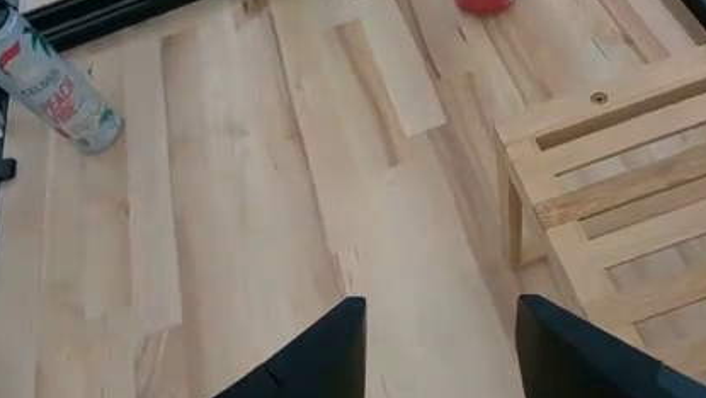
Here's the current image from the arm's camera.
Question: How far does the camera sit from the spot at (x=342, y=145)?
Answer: About 521 mm

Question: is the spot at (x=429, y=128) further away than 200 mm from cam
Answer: Yes

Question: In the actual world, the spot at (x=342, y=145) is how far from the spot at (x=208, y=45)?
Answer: About 234 mm

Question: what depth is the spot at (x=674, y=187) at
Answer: About 247 mm

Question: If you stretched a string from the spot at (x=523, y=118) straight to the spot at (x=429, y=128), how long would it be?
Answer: About 221 mm

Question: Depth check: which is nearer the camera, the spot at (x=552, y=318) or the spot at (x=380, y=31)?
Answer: The spot at (x=552, y=318)

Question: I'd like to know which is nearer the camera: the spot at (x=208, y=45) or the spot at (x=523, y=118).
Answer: The spot at (x=523, y=118)

